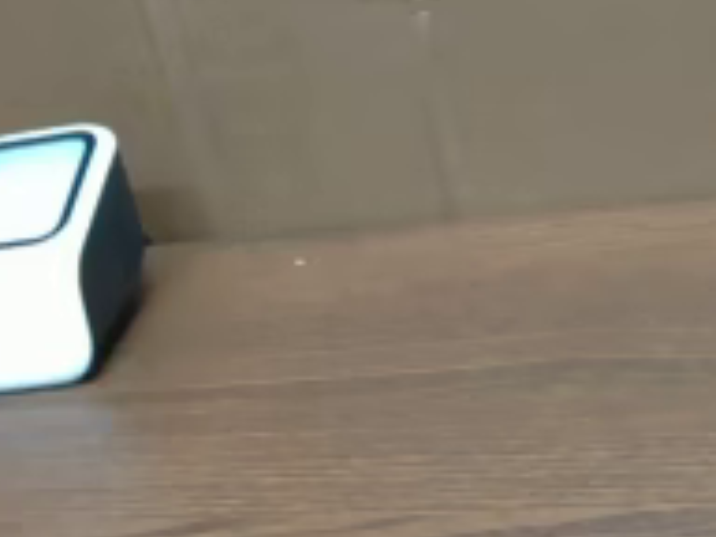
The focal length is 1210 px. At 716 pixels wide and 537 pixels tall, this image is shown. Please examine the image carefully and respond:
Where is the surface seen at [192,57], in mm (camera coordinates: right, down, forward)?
(-88, -114, 663)

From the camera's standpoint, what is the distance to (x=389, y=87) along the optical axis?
637 millimetres

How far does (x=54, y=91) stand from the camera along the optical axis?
27.57 inches

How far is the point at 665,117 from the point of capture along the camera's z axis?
1.969ft

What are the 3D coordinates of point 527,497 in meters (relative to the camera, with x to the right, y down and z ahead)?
(0.060, 0.080, 0.421)

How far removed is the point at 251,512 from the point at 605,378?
148 millimetres

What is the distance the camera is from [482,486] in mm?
431

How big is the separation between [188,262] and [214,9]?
14.0cm

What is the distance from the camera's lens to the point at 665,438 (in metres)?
0.432

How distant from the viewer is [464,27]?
610 millimetres

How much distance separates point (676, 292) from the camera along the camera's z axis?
52.8cm

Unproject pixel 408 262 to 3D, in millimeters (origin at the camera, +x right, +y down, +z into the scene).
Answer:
(27, -3, 620)

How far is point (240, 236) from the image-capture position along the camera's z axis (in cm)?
70.5

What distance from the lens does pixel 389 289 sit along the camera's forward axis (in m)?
0.597
